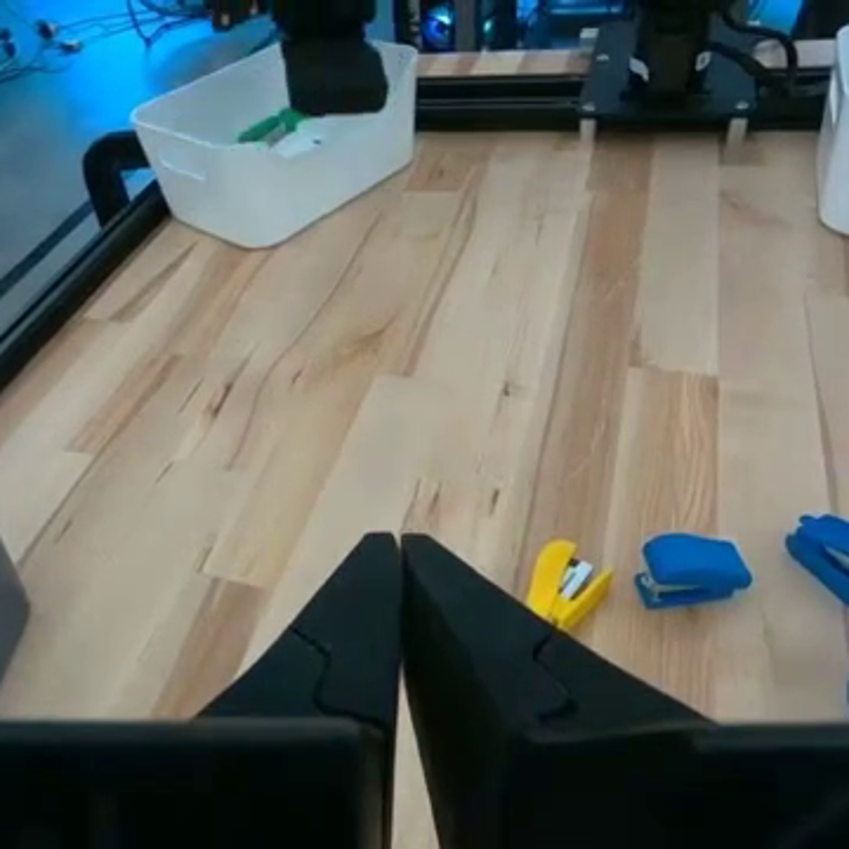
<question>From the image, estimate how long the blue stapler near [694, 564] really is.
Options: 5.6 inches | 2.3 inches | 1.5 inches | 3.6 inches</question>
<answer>1.5 inches</answer>
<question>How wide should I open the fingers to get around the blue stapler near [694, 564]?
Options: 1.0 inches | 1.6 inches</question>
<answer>1.0 inches</answer>
